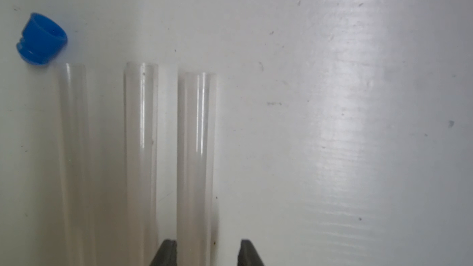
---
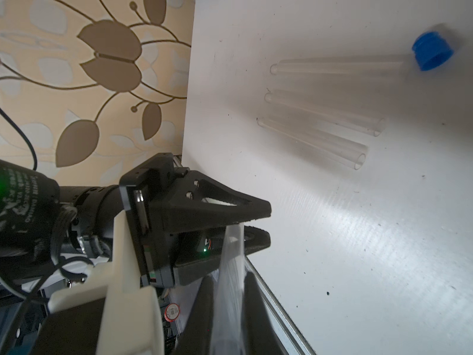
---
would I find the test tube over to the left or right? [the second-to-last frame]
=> left
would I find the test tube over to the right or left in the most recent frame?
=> right
